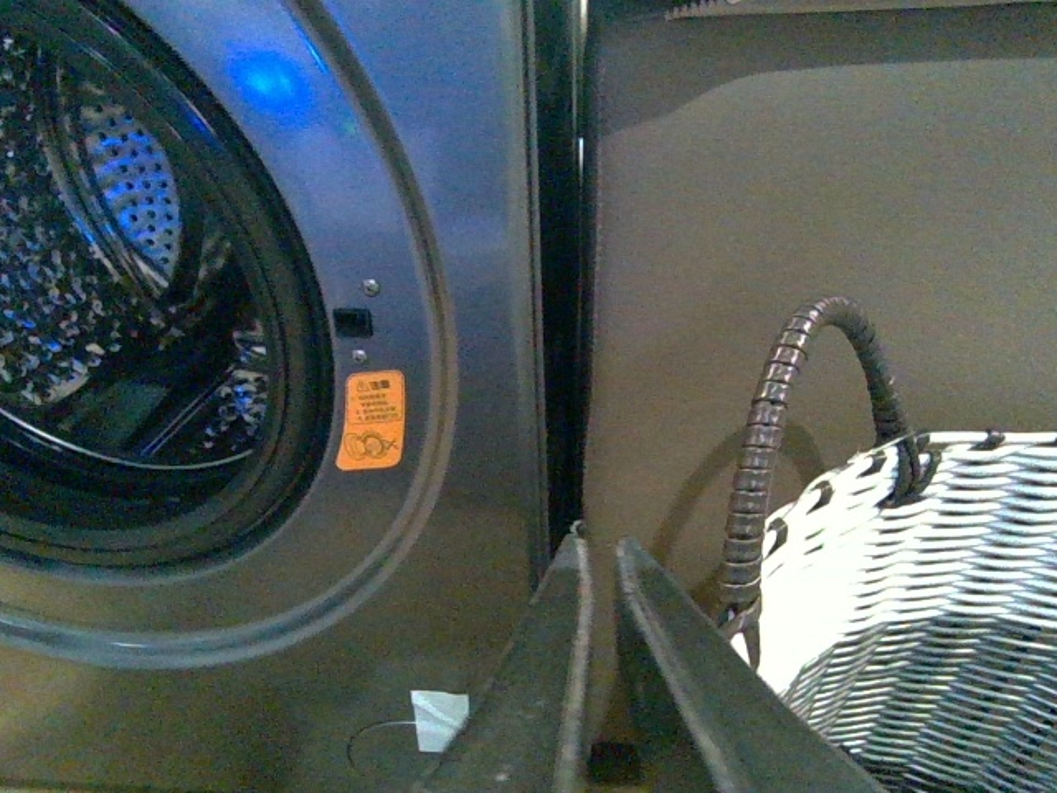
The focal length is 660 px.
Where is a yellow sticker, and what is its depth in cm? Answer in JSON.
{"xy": [370, 418], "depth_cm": 34.5}
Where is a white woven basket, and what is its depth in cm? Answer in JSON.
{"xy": [940, 610], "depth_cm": 35.5}
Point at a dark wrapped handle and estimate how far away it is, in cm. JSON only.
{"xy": [777, 430], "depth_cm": 19.9}
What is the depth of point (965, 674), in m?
0.383
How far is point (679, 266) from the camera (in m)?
0.311
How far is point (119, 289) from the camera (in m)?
0.774
